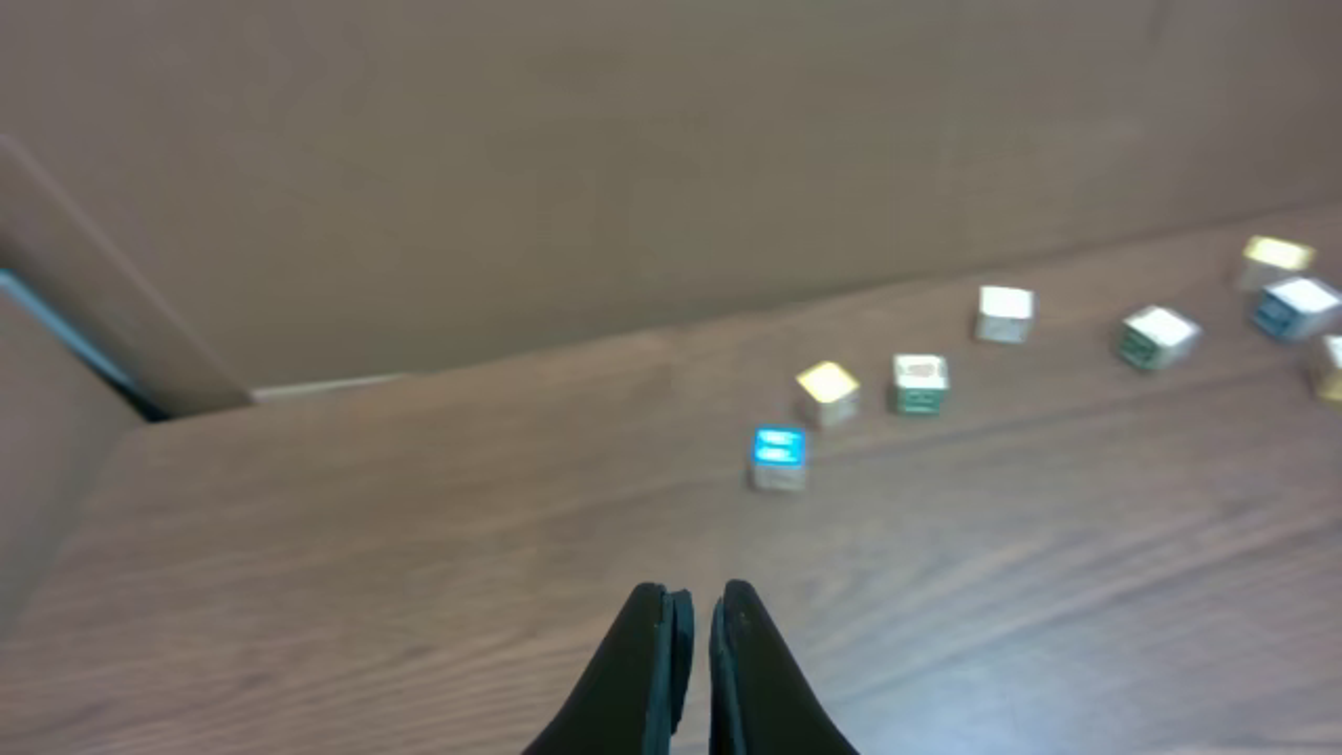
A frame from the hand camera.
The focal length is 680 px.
from the camera's view, the pale end cube near x=1003, y=303 is, relative to the blue cube near x=781, y=441, on the right.
Taking the bee cube near x=1158, y=338 as reference, the blue cube near x=781, y=441 appears on the left side in the photo.
The way the blue cube near x=781, y=441 must go, vertically in the frame, to land at the pale end cube near x=1003, y=303 is up.
